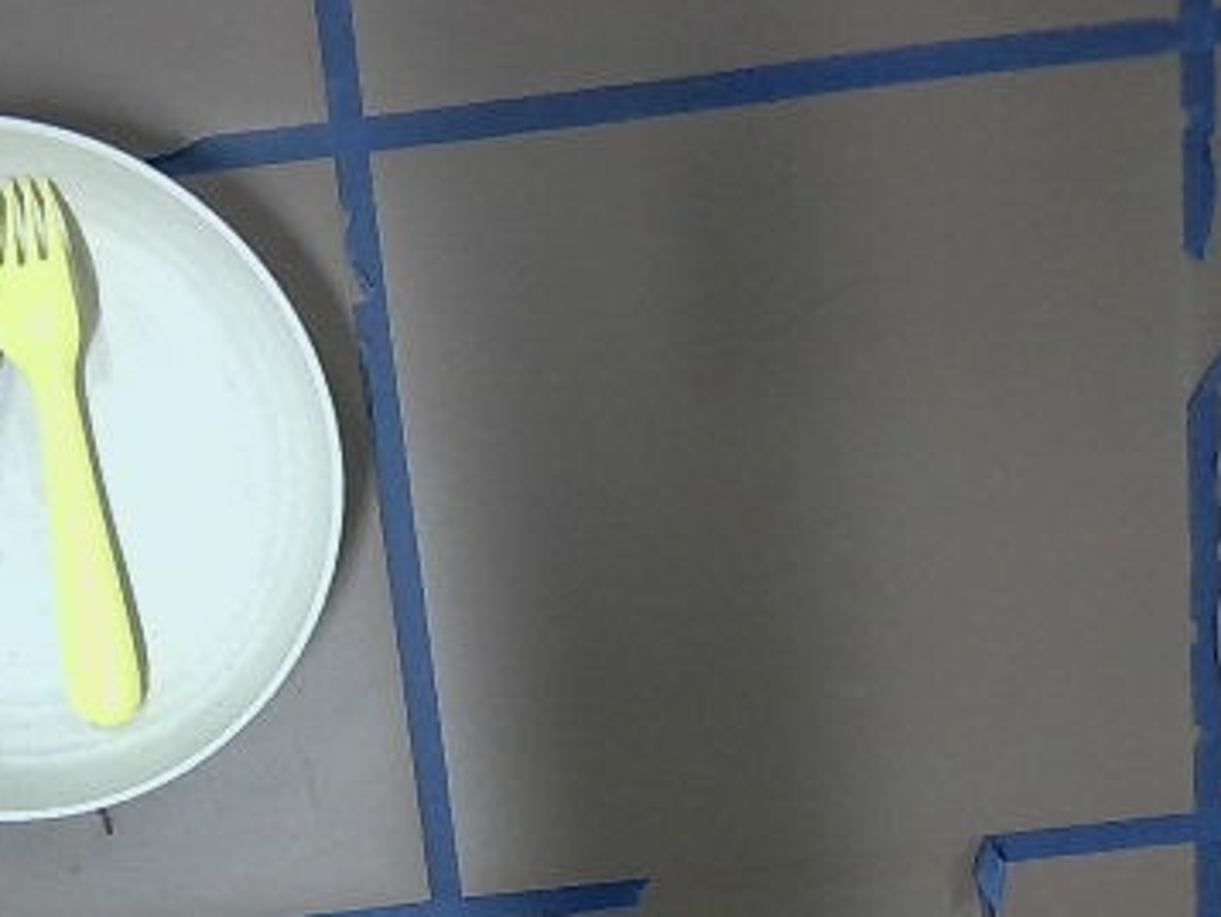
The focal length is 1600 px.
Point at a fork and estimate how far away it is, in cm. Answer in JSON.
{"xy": [32, 299], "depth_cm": 44.6}
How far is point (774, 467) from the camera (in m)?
0.472
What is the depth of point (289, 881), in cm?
50.1
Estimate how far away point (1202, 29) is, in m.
0.445
